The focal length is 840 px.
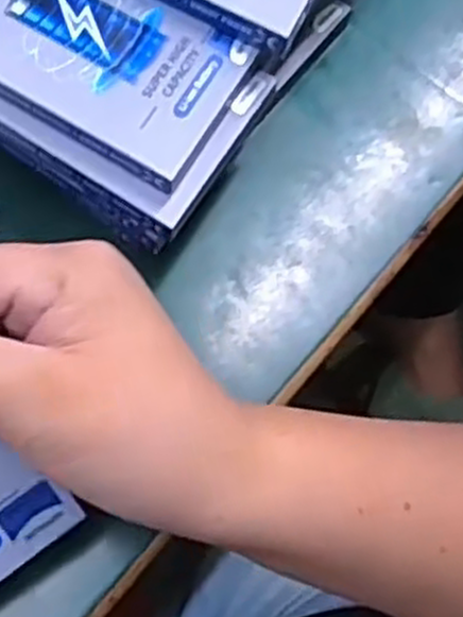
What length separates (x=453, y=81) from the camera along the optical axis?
396mm

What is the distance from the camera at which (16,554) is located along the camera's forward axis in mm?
254

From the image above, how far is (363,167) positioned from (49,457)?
0.207 meters

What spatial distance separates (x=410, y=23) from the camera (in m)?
0.402

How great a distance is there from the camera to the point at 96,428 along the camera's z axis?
0.231 metres

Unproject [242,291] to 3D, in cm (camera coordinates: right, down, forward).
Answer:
(0.4, -0.8, 35.6)

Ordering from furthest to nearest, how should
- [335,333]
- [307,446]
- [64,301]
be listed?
[335,333], [307,446], [64,301]

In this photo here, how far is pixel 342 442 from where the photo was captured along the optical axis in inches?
10.78

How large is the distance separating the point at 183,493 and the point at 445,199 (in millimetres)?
194

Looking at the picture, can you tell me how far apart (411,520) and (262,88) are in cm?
16.3

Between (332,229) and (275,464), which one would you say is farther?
(332,229)

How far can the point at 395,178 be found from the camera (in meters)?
0.373

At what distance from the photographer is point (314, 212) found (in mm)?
368

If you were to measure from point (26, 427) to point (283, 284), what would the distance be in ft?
0.517

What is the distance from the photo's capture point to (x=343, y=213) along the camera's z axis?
0.367 meters

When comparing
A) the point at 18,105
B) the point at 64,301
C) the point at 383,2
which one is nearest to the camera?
the point at 64,301

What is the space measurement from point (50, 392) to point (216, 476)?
0.054 m

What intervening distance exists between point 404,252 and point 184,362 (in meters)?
0.145

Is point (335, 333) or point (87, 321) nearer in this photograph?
point (87, 321)

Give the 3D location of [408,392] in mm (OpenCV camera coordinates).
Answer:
(202, 94, 1006)

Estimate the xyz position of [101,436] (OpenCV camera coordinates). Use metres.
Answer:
(-0.036, 0.034, 0.232)

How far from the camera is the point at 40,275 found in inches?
9.25
